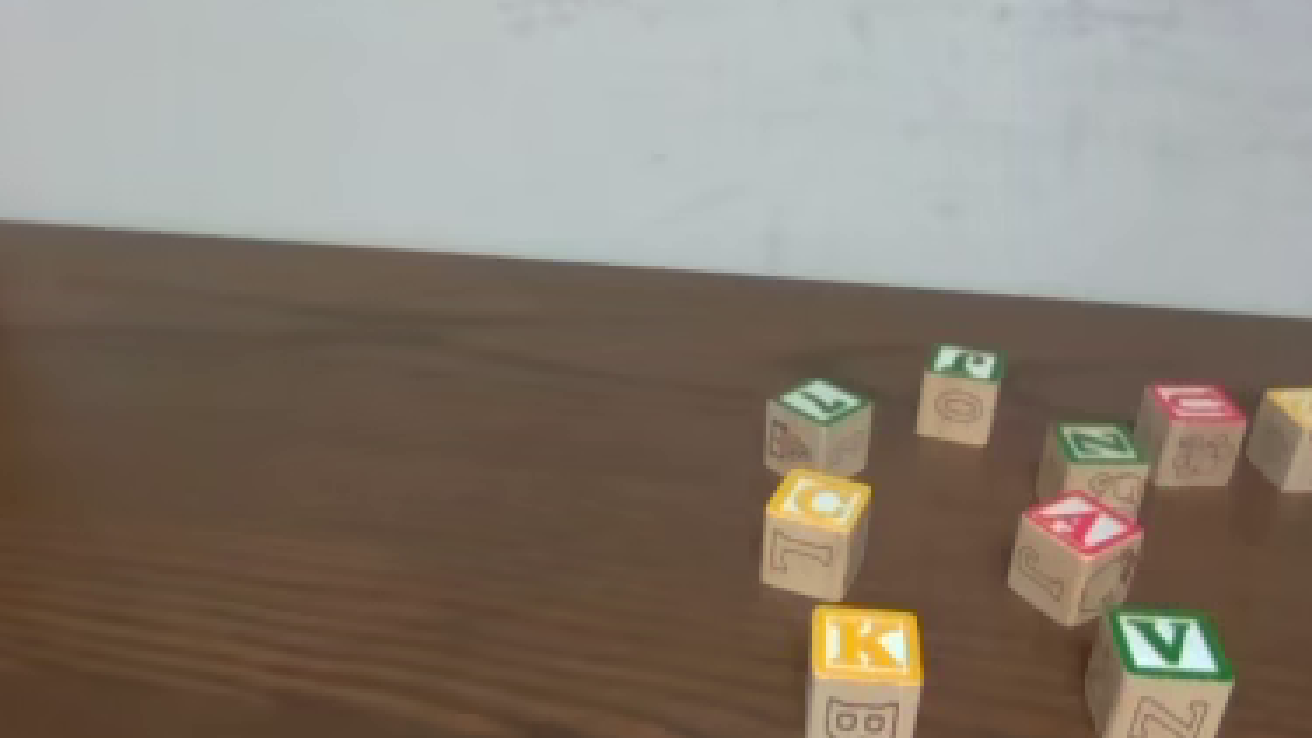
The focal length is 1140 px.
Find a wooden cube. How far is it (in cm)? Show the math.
Position in the image: (862, 690)
Edges: (809, 679), (921, 686)
Size in pixels = √((921 - 809)² + (686 - 679)²) = 112 px
Actual size ≈ 3.0 cm
Distance = focal length · actual size / size in pixels = 1140 · 3.0 / 112 = 30.5 cm
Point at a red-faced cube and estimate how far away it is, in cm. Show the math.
Position in the image: (1072, 564)
Edges: (1019, 530), (1129, 585)
Size in pixels = √((1129 - 1019)² + (585 - 530)²) = 123 px
Actual size ≈ 4.0 cm
Distance = focal length · actual size / size in pixels = 1140 · 4.0 / 123 = 37.1 cm
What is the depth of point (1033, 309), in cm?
58.8
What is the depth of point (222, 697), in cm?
34.0
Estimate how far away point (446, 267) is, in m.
0.63
